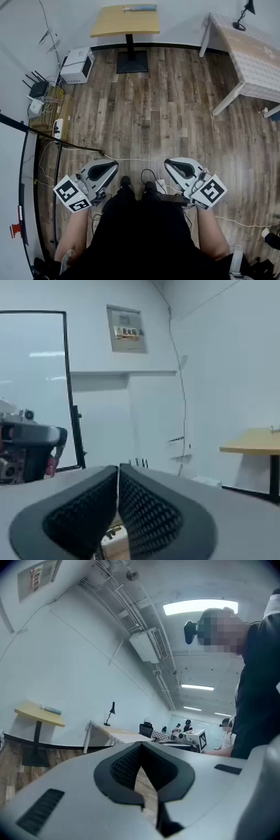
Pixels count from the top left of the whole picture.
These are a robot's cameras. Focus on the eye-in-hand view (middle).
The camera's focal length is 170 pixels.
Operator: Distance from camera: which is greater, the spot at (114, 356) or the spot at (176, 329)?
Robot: the spot at (176, 329)
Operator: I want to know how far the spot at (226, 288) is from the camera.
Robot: 1.32 meters
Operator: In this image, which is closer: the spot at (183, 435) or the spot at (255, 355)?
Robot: the spot at (255, 355)
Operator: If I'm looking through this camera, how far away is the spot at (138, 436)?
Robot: 1.71 meters
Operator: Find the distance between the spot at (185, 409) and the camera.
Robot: 2.08 meters
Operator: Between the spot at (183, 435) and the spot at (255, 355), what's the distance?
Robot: 1.16 meters
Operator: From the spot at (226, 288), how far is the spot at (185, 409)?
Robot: 1.44 meters
